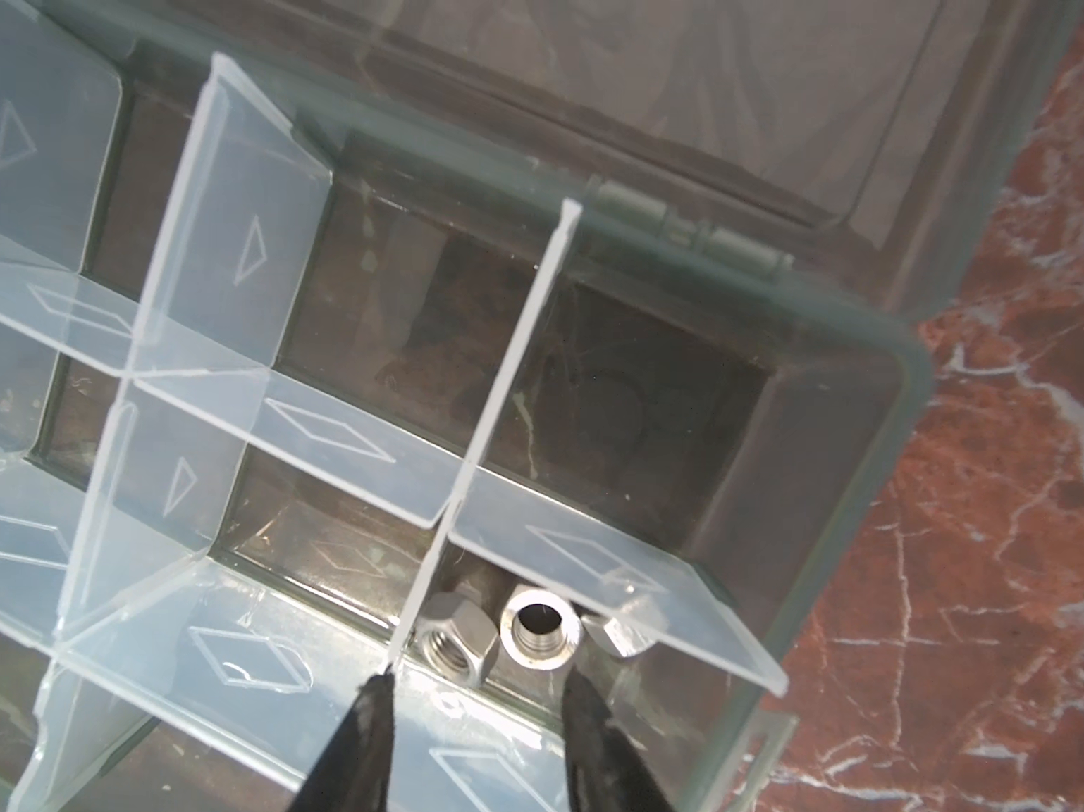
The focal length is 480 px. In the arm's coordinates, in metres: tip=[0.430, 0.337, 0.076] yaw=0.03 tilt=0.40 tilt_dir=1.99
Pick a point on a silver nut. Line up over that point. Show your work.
Silver nut: at (454, 629)
Spot straight below the gripper: (497, 574)
Error right in the picture ≈ -0.011 m
Error up in the picture ≈ -0.012 m
Picture right, in the arm's axes = (cos(yaw), sin(yaw)) = (cos(0.03), sin(0.03)) = (1.000, 0.030)
Picture up, in the arm's axes = (-sin(yaw), cos(yaw)) = (-0.030, 1.000)
Move = error right * picture right + error up * picture up = -0.011 * (1.000, 0.030) + (-0.012) * (-0.030, 1.000) = (-0.011, -0.012) m
Goal = tip + move = (0.430, 0.337) + (-0.011, -0.012) = (0.419, 0.325) m
Length of the move = sqrt((-0.011)^2 + (-0.012)^2) = 0.016 m
Lined up before moving (within 0.02 m)? 0.016 < 0.02, so yes
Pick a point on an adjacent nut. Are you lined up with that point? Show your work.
Adjacent nut: at (539, 620)
Spot straight below the gripper: (497, 574)
Error right in the picture ≈ 0.014 m
Error up in the picture ≈ -0.011 m
Picture right, in the arm's axes = (cos(yaw), sin(yaw)) = (cos(0.03), sin(0.03)) = (1.000, 0.030)
Picture up, in the arm's axes = (-sin(yaw), cos(yaw)) = (-0.030, 1.000)
Move = error right * picture right + error up * picture up = 0.014 * (1.000, 0.030) + (-0.011) * (-0.030, 1.000) = (0.014, -0.011) m
Goal = tip + move = (0.430, 0.337) + (0.014, -0.011) = (0.444, 0.326) m
Length of the move = sqrt(0.014^2 + (-0.011)^2) = 0.018 m
Lined up (within 0.02 m)? 0.018 < 0.02, so yes
